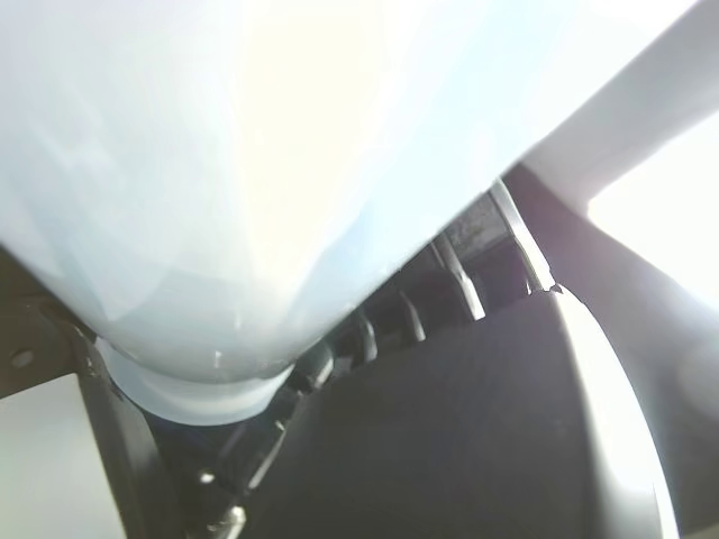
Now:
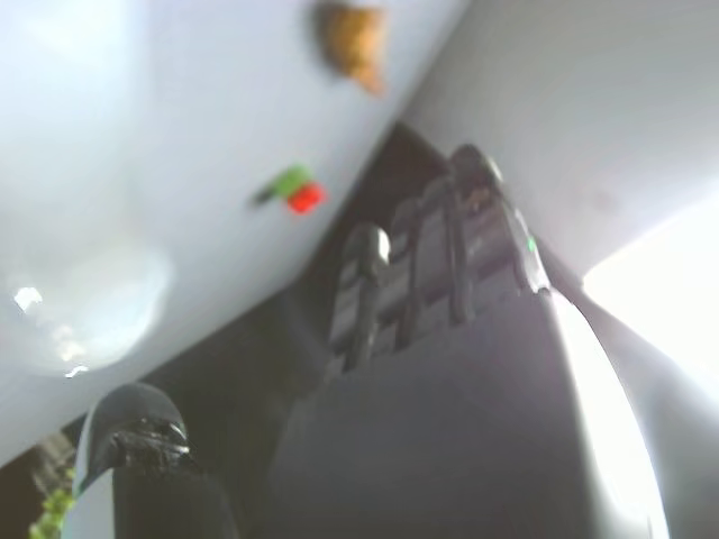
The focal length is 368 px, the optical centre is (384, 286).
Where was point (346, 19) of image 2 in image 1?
out of view
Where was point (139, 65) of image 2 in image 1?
out of view
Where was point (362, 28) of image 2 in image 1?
out of view
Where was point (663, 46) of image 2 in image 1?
out of view
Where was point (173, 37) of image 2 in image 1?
out of view
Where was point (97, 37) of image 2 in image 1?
out of view
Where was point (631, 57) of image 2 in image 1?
out of view
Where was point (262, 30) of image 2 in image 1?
out of view
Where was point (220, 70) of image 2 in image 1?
out of view
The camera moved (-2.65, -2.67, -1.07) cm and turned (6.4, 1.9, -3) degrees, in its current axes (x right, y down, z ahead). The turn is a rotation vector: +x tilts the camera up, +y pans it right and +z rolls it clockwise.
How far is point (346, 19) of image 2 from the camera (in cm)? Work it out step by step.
In image 1: out of view, so can't triangulate
Depth by eye ≈ 21.1 cm
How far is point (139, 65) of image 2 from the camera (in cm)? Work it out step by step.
In image 1: out of view, so can't triangulate
Depth by eye ≈ 16.0 cm
